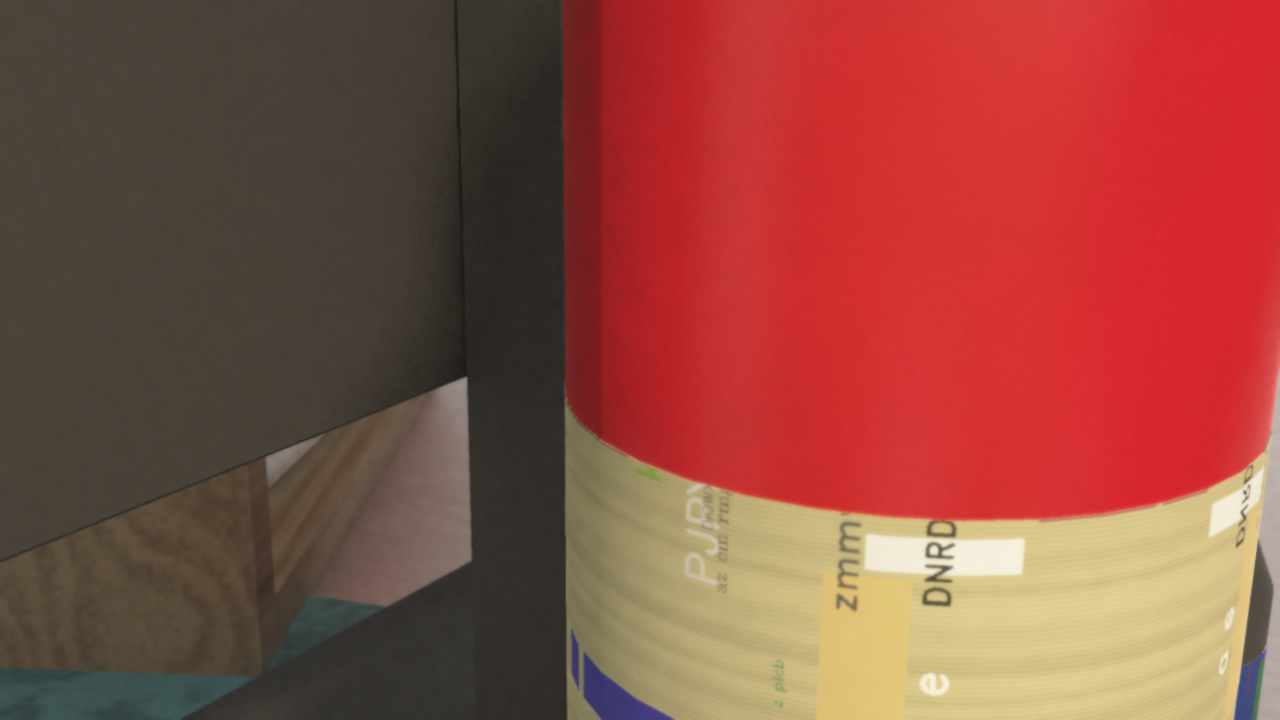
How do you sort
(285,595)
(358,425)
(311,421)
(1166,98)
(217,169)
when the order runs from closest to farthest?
(1166,98) → (217,169) → (311,421) → (285,595) → (358,425)

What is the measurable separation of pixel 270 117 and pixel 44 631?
0.754ft

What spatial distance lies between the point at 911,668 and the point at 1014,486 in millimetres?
23

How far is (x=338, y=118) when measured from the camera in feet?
0.975

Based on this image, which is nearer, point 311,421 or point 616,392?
point 616,392

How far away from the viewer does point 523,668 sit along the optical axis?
35.2 cm

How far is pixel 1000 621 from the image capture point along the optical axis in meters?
0.169

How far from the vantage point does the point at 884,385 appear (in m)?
0.162

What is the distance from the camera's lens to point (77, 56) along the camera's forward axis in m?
0.247

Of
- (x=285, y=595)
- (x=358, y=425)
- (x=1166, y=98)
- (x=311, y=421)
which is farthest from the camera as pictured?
(x=358, y=425)

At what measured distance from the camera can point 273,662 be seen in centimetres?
46.0

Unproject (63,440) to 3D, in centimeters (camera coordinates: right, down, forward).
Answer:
(-9.2, 1.3, 25.7)

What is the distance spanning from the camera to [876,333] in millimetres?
161

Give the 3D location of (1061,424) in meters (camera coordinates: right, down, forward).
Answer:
(0.043, 0.007, 0.163)

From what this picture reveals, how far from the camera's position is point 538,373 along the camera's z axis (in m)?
0.329

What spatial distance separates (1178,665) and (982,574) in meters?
0.030

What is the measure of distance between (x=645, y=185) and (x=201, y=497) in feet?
0.971

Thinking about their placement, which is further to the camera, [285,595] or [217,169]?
[285,595]

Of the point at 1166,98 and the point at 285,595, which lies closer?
the point at 1166,98

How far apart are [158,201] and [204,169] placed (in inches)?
0.43

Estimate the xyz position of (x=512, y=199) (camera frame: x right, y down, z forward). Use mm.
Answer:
(-26, -32, 322)

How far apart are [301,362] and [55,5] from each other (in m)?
0.083

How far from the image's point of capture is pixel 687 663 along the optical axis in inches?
7.16
